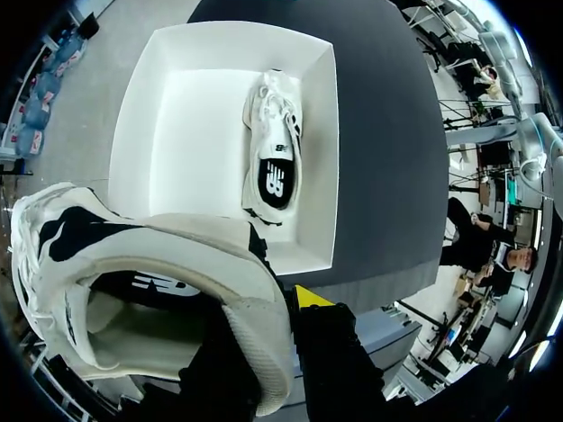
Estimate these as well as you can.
Query: What's the extra depth of pixel (221, 200) beyond pixel (282, 135) in centimetres? Digits only.
Result: 6.5
Query: If you measured from the camera, would pixel (213, 278) or pixel (399, 308) be closer?
Result: pixel (213, 278)
Query: What distance is pixel (391, 221) from the camera at in centimetres? Digits only.
Result: 46.5
Query: what depth is pixel (423, 118) at
Report lengths in centimetres. Digits only.
Result: 49.1
Query: From the viewpoint of this shot, is pixel (315, 207) under 50 cm away? (Y/N)
Result: Y
